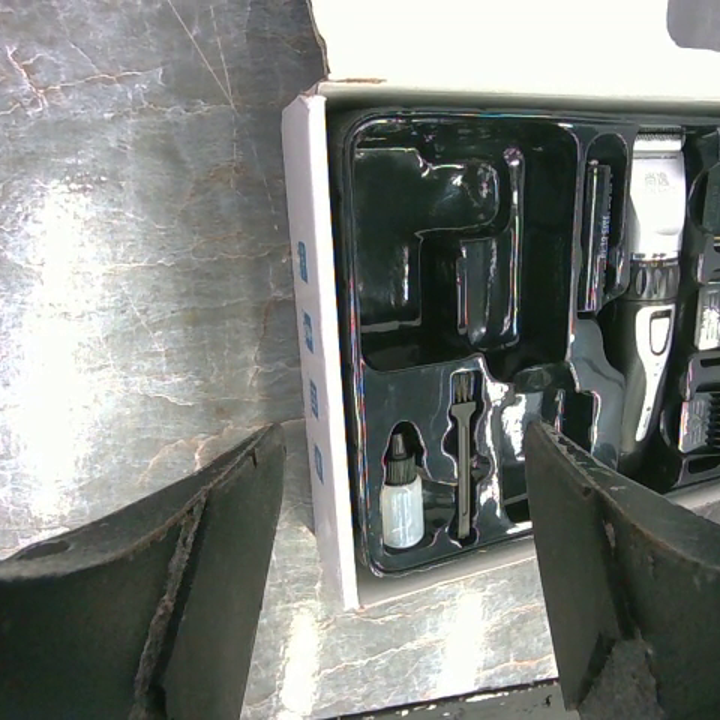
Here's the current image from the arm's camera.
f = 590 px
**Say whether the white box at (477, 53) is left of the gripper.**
No.

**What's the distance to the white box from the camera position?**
The estimated depth of the white box from the camera is 20.8 centimeters.

